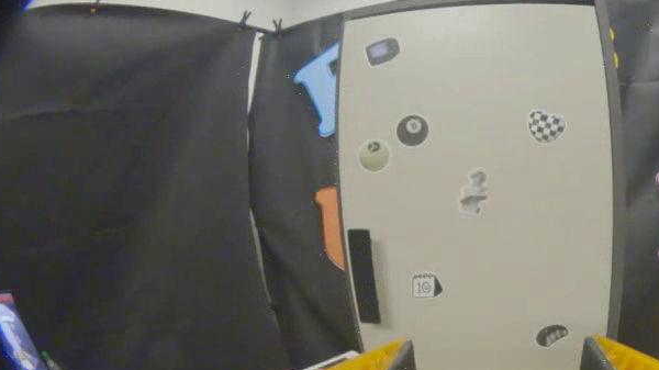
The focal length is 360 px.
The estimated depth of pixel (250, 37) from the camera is 139.0 centimeters.
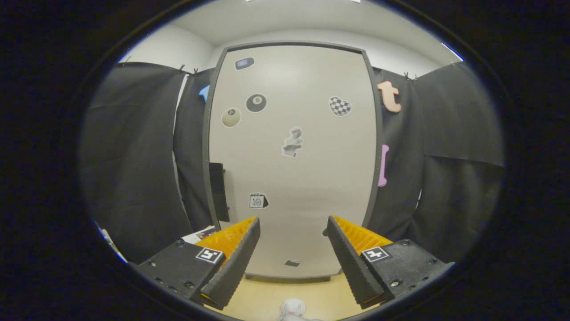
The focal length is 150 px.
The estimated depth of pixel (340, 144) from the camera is 27.5 centimeters.
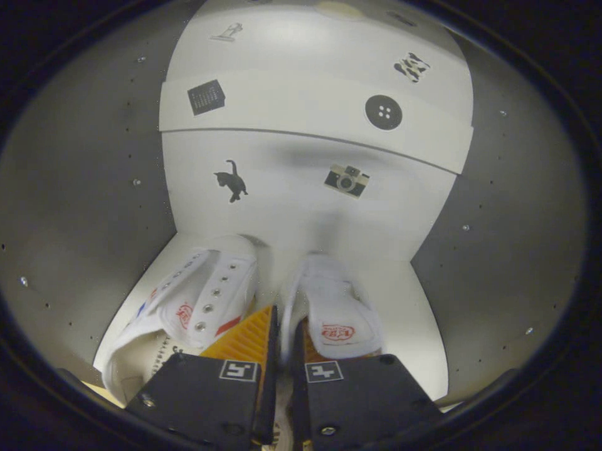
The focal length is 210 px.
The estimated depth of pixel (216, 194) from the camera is 21.3 centimeters.
